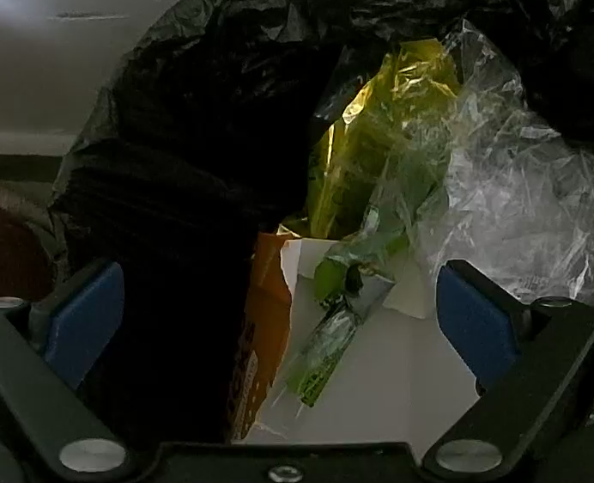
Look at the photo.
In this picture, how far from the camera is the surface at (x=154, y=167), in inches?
9.6 in
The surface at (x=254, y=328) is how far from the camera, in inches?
11.7 in
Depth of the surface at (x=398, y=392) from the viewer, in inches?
11.8 in
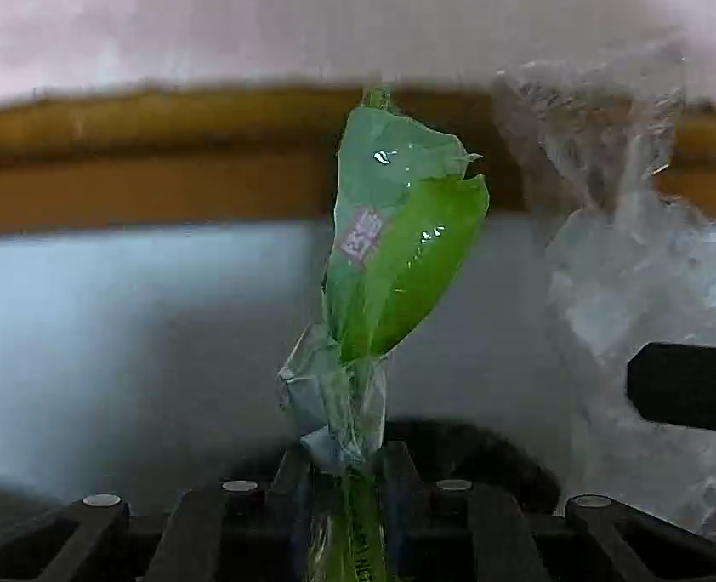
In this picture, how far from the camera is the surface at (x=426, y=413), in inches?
16.4 in
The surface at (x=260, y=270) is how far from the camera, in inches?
11.7 in
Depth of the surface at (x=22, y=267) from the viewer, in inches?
10.5 in
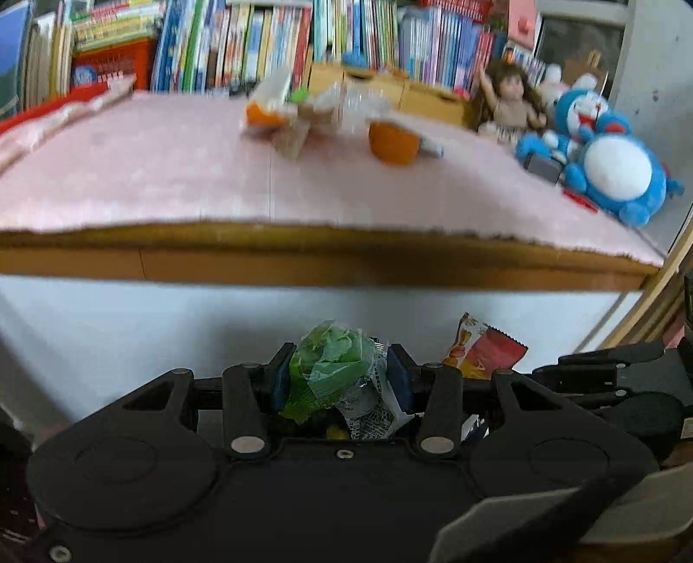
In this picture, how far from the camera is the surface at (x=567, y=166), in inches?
19.8 in
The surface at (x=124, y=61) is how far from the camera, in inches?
18.9 in
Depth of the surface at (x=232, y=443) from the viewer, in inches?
2.3 in
